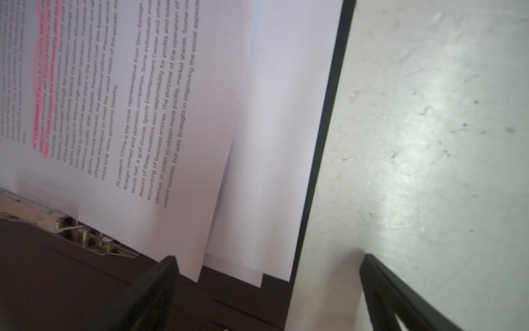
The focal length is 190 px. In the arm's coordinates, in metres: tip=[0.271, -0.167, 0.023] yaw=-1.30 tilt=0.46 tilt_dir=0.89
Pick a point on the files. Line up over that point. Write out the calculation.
Files: pixel (171, 115)
Spot straight below the gripper: (269, 256)
Error right in the picture ≈ -0.059 m
Error up in the picture ≈ 0.076 m
Picture right, in the arm's axes = (cos(yaw), sin(yaw)) = (cos(-1.30), sin(-1.30)) = (0.267, -0.964)
Picture up, in the arm's axes = (-sin(yaw), cos(yaw)) = (0.964, 0.267)
Move = error right × picture right + error up × picture up = -0.059 × (0.267, -0.964) + 0.076 × (0.964, 0.267) = (0.058, 0.077) m
New position = tip + move = (0.271, -0.167) + (0.058, 0.077) = (0.329, -0.090) m
Length of the move = √(0.058² + 0.077²) = 0.096 m
Already lined up (within 0.02 m)? 0.096 ≥ 0.02, so no
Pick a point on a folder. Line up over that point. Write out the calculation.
Folder: pixel (57, 286)
Spot straight below the gripper: (269, 256)
Error right in the picture ≈ -0.184 m
Error up in the picture ≈ -0.053 m
Picture right, in the arm's axes = (cos(yaw), sin(yaw)) = (cos(-1.30), sin(-1.30)) = (0.267, -0.964)
Picture up, in the arm's axes = (-sin(yaw), cos(yaw)) = (0.964, 0.267)
Move = error right × picture right + error up × picture up = -0.184 × (0.267, -0.964) + (-0.053) × (0.964, 0.267) = (-0.100, 0.163) m
New position = tip + move = (0.271, -0.167) + (-0.100, 0.163) = (0.171, -0.004) m
Length of the move = √((-0.100)² + 0.163²) = 0.191 m
Already lined up (within 0.02 m)? 0.191 ≥ 0.02, so no
